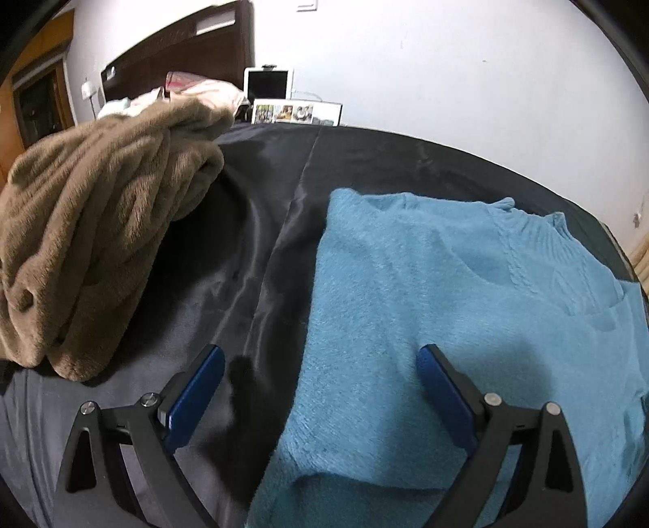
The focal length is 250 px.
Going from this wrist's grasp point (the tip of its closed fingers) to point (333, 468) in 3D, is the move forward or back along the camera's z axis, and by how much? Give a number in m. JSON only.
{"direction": "back", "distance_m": 0.052}

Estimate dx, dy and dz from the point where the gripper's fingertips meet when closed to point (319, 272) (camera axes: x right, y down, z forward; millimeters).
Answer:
(1, -38, 5)

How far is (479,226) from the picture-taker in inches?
6.93

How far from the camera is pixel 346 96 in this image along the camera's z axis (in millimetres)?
725

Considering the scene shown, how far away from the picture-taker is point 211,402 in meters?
0.10

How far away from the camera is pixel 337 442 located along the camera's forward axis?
8.6 centimetres

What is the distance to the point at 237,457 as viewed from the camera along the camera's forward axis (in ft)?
0.29

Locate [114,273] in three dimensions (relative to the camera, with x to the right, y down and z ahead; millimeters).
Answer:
(-115, -3, 107)

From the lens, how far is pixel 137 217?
0.361ft

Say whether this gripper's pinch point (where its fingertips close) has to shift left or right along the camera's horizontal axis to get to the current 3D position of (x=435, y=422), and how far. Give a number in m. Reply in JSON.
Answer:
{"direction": "right", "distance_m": 0.052}

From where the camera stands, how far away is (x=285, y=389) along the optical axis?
0.11 m

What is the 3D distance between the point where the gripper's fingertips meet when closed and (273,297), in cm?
3.6

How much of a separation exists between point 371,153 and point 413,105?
25.15 inches

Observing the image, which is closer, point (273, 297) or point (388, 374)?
point (388, 374)

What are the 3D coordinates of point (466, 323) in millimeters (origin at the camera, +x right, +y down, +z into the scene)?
(82, 25, 122)

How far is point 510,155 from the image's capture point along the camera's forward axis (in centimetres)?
60.9

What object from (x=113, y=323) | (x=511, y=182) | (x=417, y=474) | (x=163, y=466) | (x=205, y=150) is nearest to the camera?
(x=163, y=466)

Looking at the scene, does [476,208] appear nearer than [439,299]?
No

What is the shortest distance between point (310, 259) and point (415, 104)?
0.82 m

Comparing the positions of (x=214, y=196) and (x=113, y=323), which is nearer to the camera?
(x=113, y=323)

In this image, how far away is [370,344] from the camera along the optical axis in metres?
0.11

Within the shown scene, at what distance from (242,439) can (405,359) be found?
84mm

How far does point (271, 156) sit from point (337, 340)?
0.708ft

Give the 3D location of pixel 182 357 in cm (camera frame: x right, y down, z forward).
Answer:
(-7.3, 4.2, 11.6)

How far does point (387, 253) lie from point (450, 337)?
58 millimetres

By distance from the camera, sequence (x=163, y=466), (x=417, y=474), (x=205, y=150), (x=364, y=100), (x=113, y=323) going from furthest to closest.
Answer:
(x=364, y=100), (x=205, y=150), (x=113, y=323), (x=417, y=474), (x=163, y=466)

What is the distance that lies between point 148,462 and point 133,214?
0.12 m
